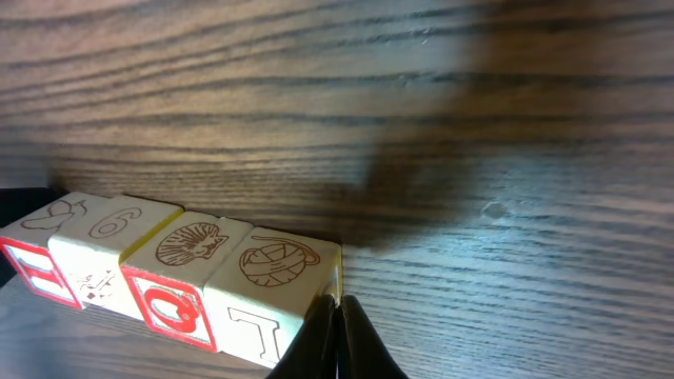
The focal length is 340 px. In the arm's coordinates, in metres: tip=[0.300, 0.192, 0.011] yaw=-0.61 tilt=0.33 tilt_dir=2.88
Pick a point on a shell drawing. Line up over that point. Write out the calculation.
Shell drawing: at (193, 242)
Going straight down, the gripper lands at: (352, 266)
Offset right in the image ≈ -0.050 m
Offset up in the image ≈ 0.007 m
Image right, in the arm's axes = (cos(yaw), sin(yaw)) = (cos(-0.61), sin(-0.61)) = (0.820, -0.573)
Image up, in the arm's axes = (-sin(yaw), cos(yaw)) = (0.573, 0.820)
Move = offset right × image right + offset up × image up = -0.050 × (0.820, -0.573) + 0.007 × (0.573, 0.820) = (-0.037, 0.034) m
New position = tip + move = (0.300, 0.192) + (-0.037, 0.034) = (0.263, 0.226) m
Distance to move = √((-0.037)² + 0.034²) = 0.050 m
Lined up before the move (within 0.02 m)? 0.050 ≥ 0.02, so no
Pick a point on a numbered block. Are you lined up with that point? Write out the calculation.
Numbered block: at (24, 236)
Going straight down, the gripper lands at: (352, 266)
Offset right in the image ≈ -0.111 m
Offset up in the image ≈ 0.004 m
Image right, in the arm's axes = (cos(yaw), sin(yaw)) = (cos(-0.61), sin(-0.61)) = (0.820, -0.573)
Image up, in the arm's axes = (-sin(yaw), cos(yaw)) = (0.573, 0.820)
Move = offset right × image right + offset up × image up = -0.111 × (0.820, -0.573) + 0.004 × (0.573, 0.820) = (-0.089, 0.067) m
New position = tip + move = (0.300, 0.192) + (-0.089, 0.067) = (0.211, 0.259) m
Distance to move = √((-0.089)² + 0.067²) = 0.111 m
Lined up (within 0.02 m)? 0.111 ≥ 0.02, so no
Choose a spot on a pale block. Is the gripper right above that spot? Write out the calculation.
Pale block: at (166, 270)
Going straight down, the gripper lands at: (352, 266)
Offset right in the image ≈ -0.050 m
Offset up in the image ≈ 0.007 m
Image right, in the arm's axes = (cos(yaw), sin(yaw)) = (cos(-0.61), sin(-0.61)) = (0.820, -0.573)
Image up, in the arm's axes = (-sin(yaw), cos(yaw)) = (0.573, 0.820)
Move = offset right × image right + offset up × image up = -0.050 × (0.820, -0.573) + 0.007 × (0.573, 0.820) = (-0.037, 0.034) m
New position = tip + move = (0.300, 0.192) + (-0.037, 0.034) = (0.263, 0.226) m
Distance to move = √((-0.037)² + 0.034²) = 0.050 m
Lined up (within 0.02 m)? 0.050 ≥ 0.02, so no
